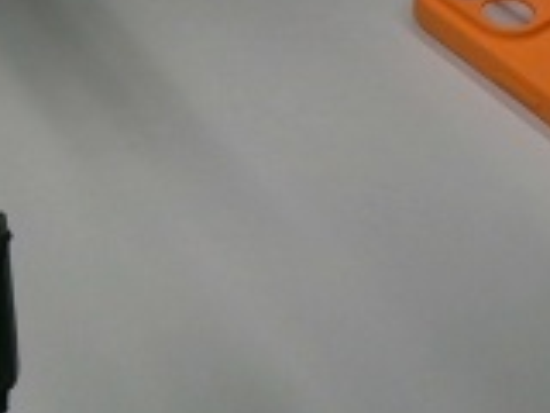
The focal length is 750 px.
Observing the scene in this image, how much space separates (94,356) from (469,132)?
0.403 feet

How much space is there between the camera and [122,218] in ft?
0.69

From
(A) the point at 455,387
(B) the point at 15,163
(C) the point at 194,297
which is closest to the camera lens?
(A) the point at 455,387

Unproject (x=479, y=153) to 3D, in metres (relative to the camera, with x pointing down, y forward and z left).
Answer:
(-0.016, 0.215, -0.060)

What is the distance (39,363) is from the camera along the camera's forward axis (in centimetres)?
18.6

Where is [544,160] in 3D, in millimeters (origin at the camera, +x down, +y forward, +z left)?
(-13, 212, -78)

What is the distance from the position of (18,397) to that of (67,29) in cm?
14.0

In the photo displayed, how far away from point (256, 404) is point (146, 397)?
0.03 m

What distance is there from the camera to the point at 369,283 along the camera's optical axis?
192 mm

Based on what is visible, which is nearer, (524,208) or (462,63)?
(524,208)

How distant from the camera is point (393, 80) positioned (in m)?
0.24

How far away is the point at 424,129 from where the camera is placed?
22.3 centimetres

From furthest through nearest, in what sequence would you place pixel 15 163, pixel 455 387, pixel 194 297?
1. pixel 15 163
2. pixel 194 297
3. pixel 455 387

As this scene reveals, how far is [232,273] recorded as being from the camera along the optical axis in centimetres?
19.7

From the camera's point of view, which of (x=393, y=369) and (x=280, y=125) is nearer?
(x=393, y=369)

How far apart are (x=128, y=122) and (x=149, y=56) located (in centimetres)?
3.1

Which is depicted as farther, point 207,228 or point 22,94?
point 22,94

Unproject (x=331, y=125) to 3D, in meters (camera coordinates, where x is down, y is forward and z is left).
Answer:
(-0.025, 0.227, -0.017)

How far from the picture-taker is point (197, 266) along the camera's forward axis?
200 millimetres

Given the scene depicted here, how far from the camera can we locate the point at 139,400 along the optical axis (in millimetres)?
178

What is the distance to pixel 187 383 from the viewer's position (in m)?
0.18

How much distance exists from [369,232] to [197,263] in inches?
1.84

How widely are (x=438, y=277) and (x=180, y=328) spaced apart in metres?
0.07
